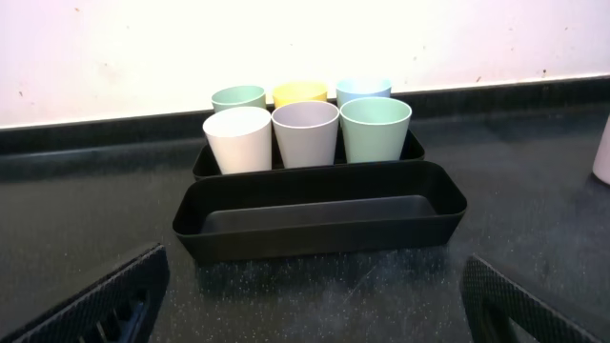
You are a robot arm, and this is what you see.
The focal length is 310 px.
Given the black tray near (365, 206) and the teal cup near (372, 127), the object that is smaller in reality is the teal cup.
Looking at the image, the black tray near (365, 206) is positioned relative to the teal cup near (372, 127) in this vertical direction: down.
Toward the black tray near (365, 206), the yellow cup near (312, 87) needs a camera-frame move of 53 millimetres right, 156 millimetres down and 97 millimetres back.
